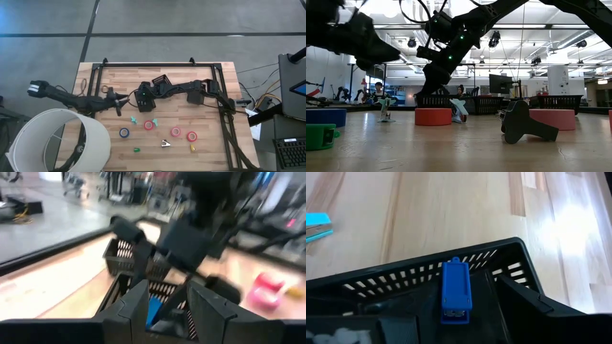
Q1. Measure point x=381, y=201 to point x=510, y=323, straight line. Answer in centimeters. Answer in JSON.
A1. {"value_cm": 16.9}

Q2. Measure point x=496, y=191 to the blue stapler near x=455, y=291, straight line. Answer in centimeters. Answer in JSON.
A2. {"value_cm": 17.2}

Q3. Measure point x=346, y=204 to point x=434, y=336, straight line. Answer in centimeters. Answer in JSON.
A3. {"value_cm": 15.6}

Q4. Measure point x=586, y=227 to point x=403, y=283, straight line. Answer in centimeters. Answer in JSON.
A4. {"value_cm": 27.4}

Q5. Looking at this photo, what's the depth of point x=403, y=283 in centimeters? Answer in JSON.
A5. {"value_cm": 12.7}

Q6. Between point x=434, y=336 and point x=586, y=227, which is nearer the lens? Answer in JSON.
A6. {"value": "point x=434, y=336"}

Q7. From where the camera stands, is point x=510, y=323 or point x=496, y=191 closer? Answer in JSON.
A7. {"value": "point x=510, y=323"}

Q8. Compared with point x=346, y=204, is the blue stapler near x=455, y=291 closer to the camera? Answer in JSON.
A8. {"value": true}

